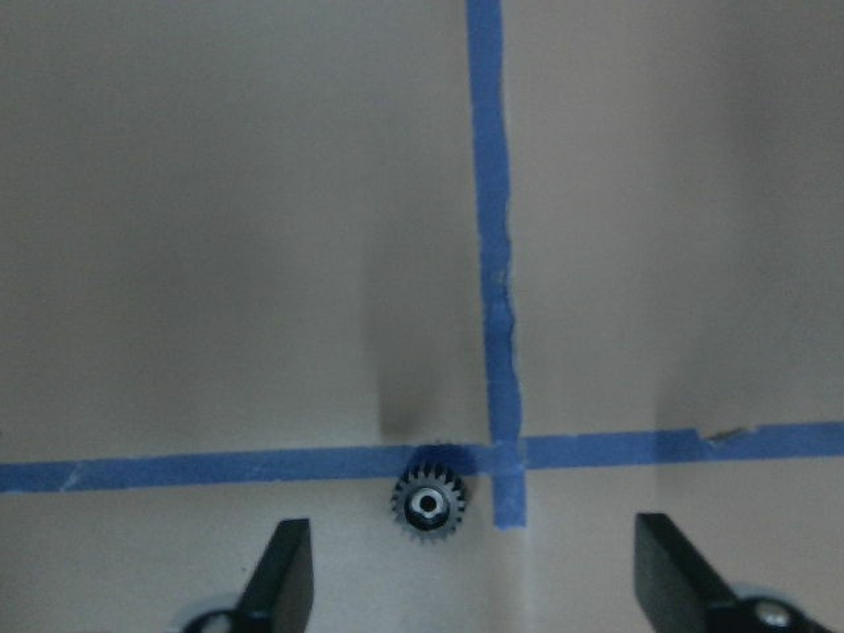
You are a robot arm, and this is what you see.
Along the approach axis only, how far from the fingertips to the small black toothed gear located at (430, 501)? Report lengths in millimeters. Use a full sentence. Counting only the direction the gripper points, the small black toothed gear located at (430, 501) is ahead of the jaw tips by 22 mm.
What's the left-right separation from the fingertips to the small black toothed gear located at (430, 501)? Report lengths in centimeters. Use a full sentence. The arm's lateral step to align the jaws with the small black toothed gear located at (430, 501) is 1 cm left.
